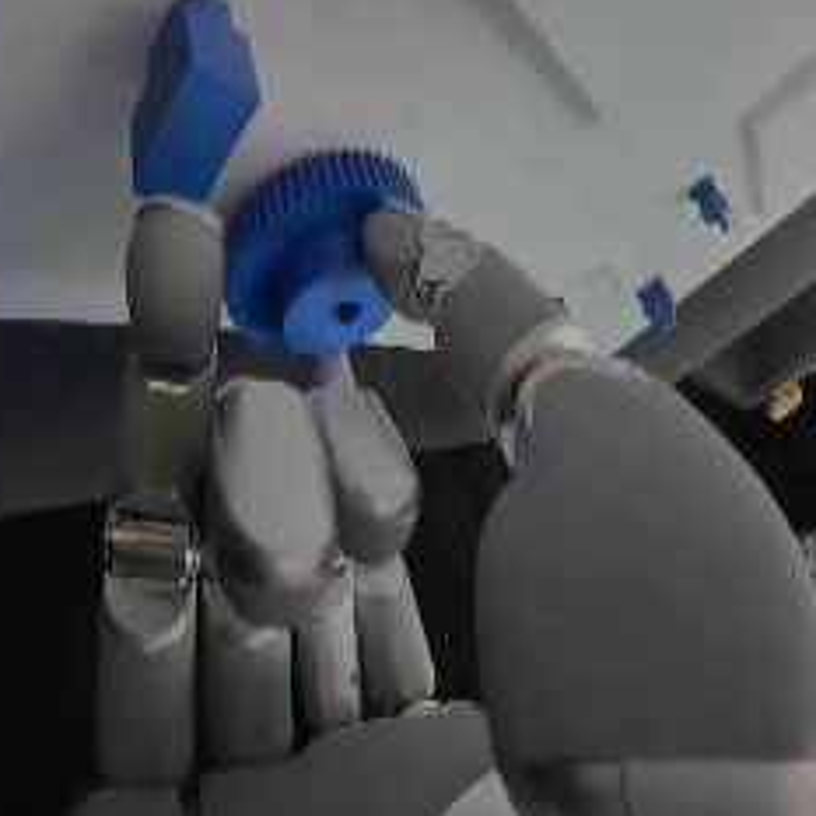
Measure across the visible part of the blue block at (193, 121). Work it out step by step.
True size ≈ 2.7 cm
Endpoints: (175, 196), (223, 2)
Size in the image = √((223 - 175)² + (196 - 2)²) = 200 px
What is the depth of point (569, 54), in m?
0.092
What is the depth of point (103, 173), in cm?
7.7
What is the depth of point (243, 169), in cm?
9.7
